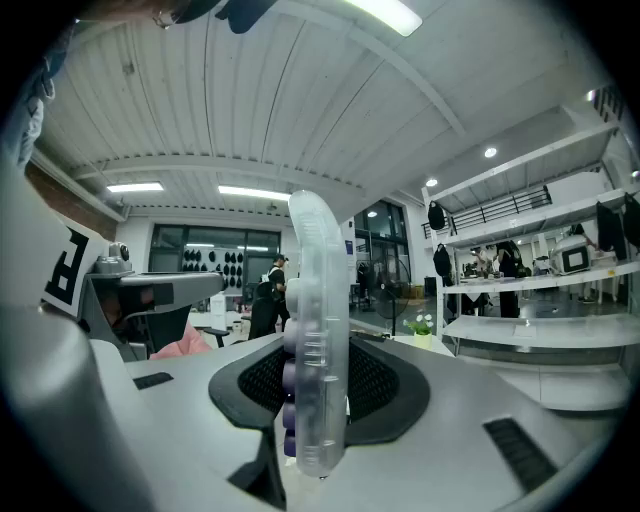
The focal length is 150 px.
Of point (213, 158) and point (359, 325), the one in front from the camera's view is point (213, 158).
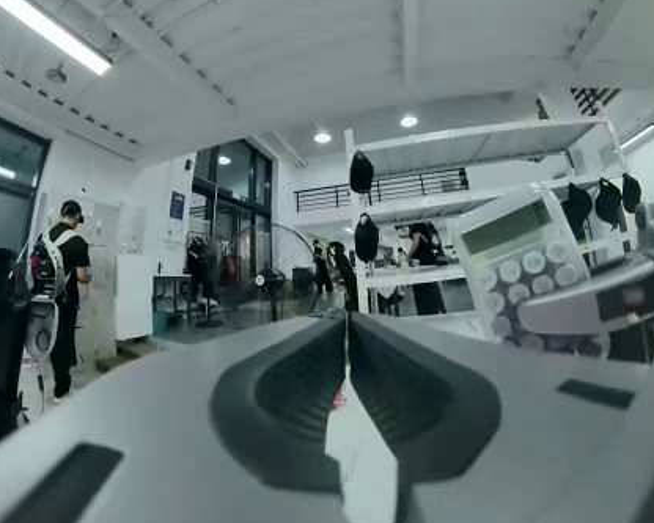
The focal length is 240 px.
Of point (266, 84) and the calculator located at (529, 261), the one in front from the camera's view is the calculator located at (529, 261).
